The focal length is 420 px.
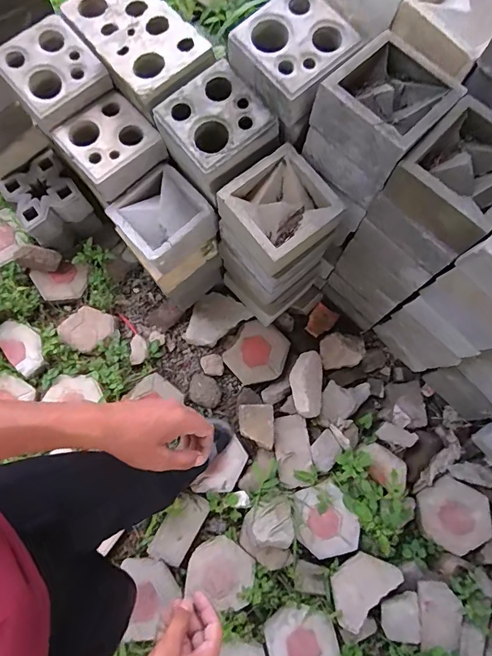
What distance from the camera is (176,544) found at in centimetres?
124.2

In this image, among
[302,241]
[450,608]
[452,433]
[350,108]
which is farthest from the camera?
[452,433]

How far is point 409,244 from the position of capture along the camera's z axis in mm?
897

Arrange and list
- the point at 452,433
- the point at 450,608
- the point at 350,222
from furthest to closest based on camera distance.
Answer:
1. the point at 452,433
2. the point at 450,608
3. the point at 350,222

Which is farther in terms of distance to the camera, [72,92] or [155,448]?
[72,92]

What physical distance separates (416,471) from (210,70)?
4.125 ft

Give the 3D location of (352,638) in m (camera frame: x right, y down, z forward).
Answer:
(0.294, 0.854, 1.150)

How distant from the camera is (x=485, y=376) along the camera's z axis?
107.3 centimetres

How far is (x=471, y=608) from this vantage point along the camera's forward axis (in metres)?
1.114

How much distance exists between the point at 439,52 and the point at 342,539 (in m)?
1.241

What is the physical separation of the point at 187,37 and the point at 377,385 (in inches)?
43.35

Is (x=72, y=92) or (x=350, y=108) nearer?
(x=350, y=108)

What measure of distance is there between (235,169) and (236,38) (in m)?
0.250

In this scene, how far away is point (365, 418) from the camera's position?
1.317m

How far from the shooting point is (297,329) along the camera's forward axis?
1.380m

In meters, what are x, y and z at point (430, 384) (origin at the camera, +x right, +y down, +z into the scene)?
(0.586, 0.180, 1.327)

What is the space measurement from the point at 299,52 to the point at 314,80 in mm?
69

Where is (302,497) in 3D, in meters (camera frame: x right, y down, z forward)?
(0.169, 0.508, 1.249)

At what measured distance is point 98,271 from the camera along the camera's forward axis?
138.9 cm

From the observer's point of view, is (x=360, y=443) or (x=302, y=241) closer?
(x=302, y=241)

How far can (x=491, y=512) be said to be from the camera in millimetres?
1246

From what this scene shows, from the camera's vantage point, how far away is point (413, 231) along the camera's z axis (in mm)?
860

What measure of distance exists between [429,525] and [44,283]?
1.472 metres
